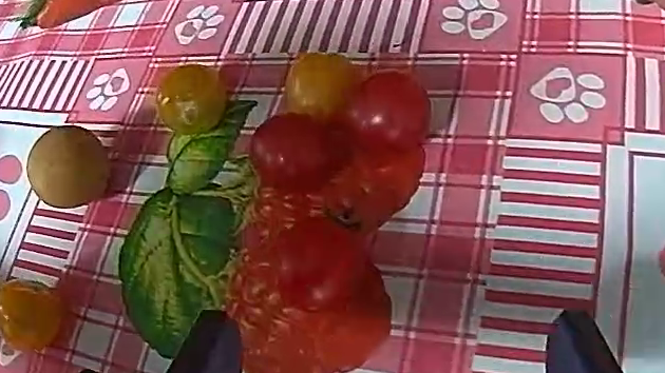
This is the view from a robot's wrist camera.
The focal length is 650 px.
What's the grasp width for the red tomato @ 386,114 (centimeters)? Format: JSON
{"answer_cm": 2.1}

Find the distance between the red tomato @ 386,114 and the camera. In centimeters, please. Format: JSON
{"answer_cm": 15.6}

